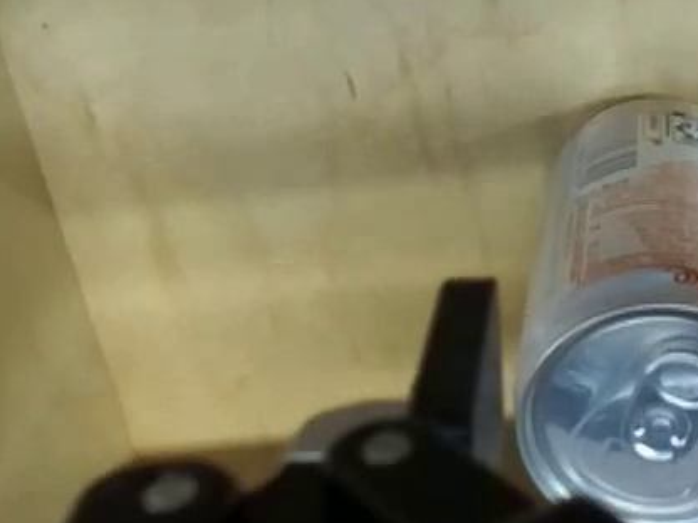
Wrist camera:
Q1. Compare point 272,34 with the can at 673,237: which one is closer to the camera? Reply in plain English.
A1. In this photo, of point 272,34 and the can at 673,237, the one closer to the camera is the can at 673,237.

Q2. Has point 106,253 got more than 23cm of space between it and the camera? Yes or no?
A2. yes

